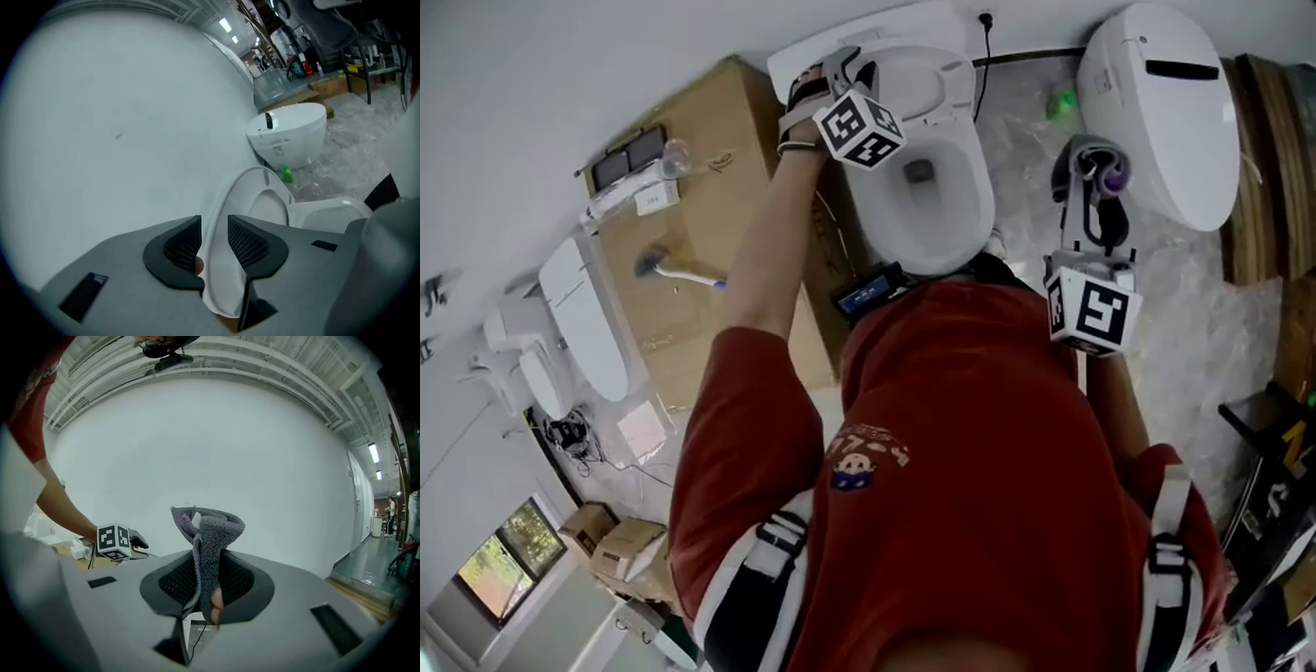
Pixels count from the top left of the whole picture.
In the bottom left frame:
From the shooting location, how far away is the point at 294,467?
0.653 metres

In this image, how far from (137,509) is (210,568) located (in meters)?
0.661

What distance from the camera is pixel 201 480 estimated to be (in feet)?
1.953

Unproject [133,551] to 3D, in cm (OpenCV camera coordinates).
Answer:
(-24.9, 16.0, 25.8)

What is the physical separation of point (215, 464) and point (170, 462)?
11.24 inches

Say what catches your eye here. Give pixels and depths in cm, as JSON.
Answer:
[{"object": "bunched grey-purple knit cloth", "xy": [208, 533], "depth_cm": 8.8}]

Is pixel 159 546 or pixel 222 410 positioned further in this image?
pixel 222 410

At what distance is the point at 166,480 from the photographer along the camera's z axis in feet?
1.913

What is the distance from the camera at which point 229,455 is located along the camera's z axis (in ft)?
2.039

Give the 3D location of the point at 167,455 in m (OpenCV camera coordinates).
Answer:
(-0.290, -0.315, 0.597)

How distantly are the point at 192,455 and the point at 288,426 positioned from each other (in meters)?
1.026

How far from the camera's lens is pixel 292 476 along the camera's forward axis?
642mm

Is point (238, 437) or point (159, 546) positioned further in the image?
point (238, 437)

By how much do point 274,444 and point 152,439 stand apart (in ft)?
3.134

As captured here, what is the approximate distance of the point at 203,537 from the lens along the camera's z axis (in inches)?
3.52

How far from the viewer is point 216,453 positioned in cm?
61.7

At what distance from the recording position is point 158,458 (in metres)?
0.592
